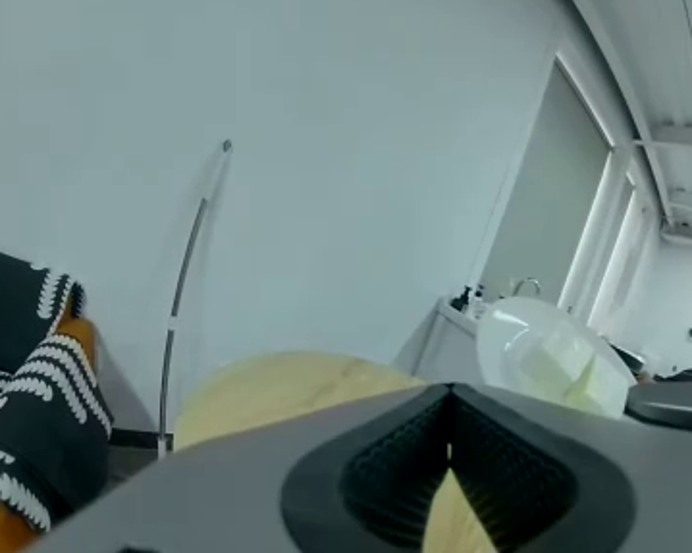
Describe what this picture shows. A tilted view from a gripper shows a pale yellow pointed piece at its dark ridged fingers, with a white dish, a round wooden-looking surface, a patterned sleeve and a plain pale wall beyond.
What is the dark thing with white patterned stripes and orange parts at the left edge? It is patterned clothing, apparently worn by a person.
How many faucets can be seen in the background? There is one faucet.
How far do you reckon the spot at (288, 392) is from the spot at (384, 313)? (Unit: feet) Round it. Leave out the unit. 2
